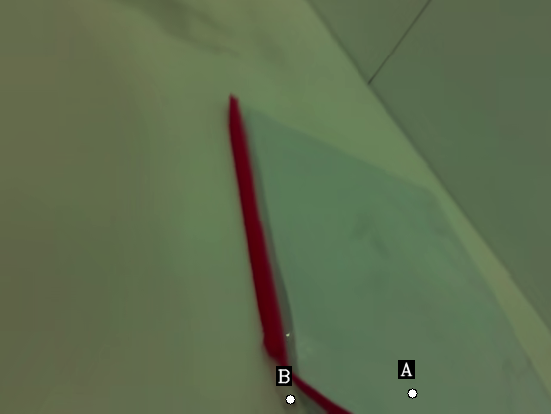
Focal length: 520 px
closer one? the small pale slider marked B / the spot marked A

the small pale slider marked B

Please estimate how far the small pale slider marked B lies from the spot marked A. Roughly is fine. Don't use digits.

eight centimetres

